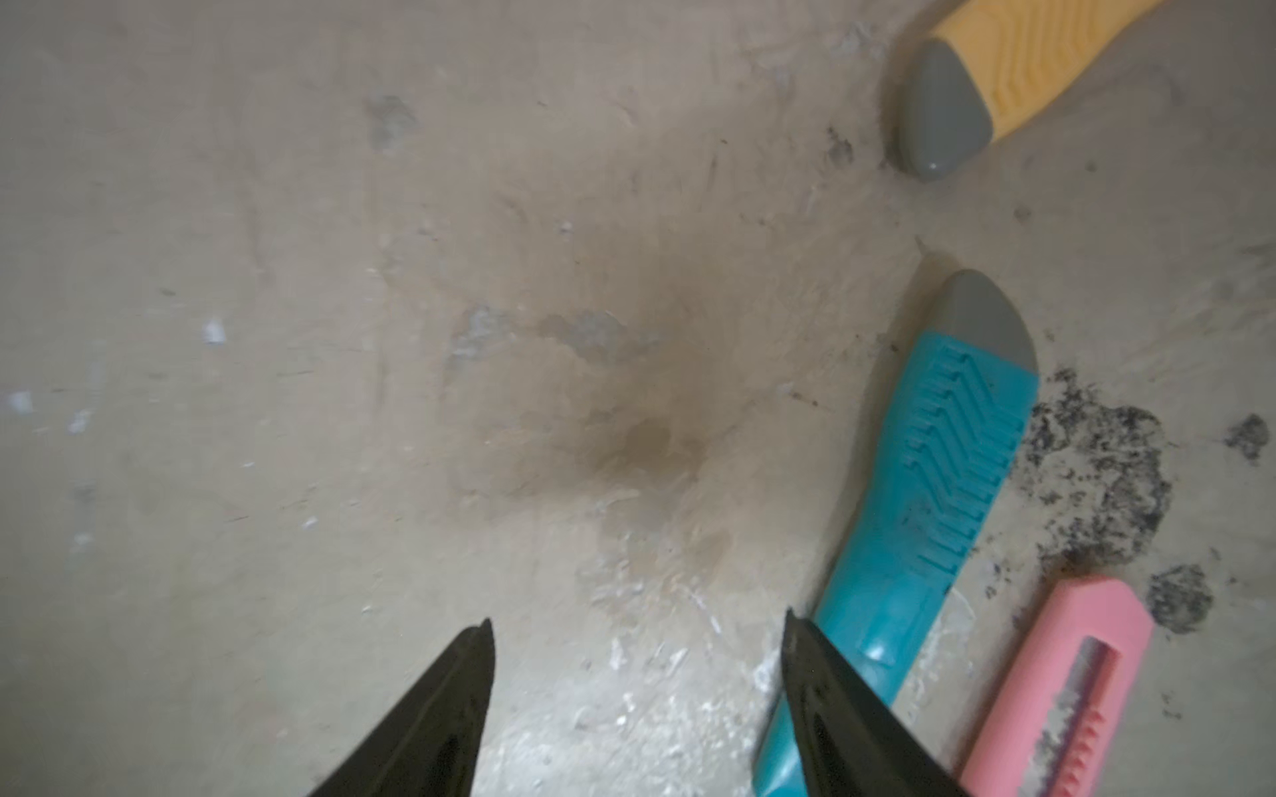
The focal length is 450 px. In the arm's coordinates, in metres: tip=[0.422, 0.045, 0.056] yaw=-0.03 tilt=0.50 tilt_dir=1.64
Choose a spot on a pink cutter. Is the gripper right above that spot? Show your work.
Pink cutter: pixel (1092, 607)
Going straight down, the gripper lands at: (645, 577)
Offset right in the picture ≈ 0.127 m
Offset up in the picture ≈ -0.002 m
Picture right, in the arm's axes = (cos(yaw), sin(yaw)) = (cos(-0.03), sin(-0.03)) = (1.000, -0.030)
Picture up, in the arm's axes = (-sin(yaw), cos(yaw)) = (0.030, 1.000)
Move = offset right · picture right + offset up · picture up = 0.127 · (1.000, -0.030) + (-0.002) · (0.030, 1.000) = (0.127, -0.006) m
Goal = tip + move = (0.422, 0.045) + (0.127, -0.006) = (0.549, 0.039) m
Length of the move = √(0.127² + (-0.006)²) = 0.127 m
Lined up (within 0.02 m)? 0.127 ≥ 0.02, so no
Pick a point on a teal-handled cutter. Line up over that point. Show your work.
Teal-handled cutter: pixel (959, 413)
Going straight down, the gripper lands at: (645, 577)
Offset right in the picture ≈ 0.087 m
Offset up in the picture ≈ 0.049 m
Picture right, in the arm's axes = (cos(yaw), sin(yaw)) = (cos(-0.03), sin(-0.03)) = (1.000, -0.030)
Picture up, in the arm's axes = (-sin(yaw), cos(yaw)) = (0.030, 1.000)
Move = offset right · picture right + offset up · picture up = 0.087 · (1.000, -0.030) + 0.049 · (0.030, 1.000) = (0.088, 0.046) m
Goal = tip + move = (0.422, 0.045) + (0.088, 0.046) = (0.510, 0.091) m
Length of the move = √(0.088² + 0.046²) = 0.099 m
Lined up already (within 0.02 m)? 0.099 ≥ 0.02, so no
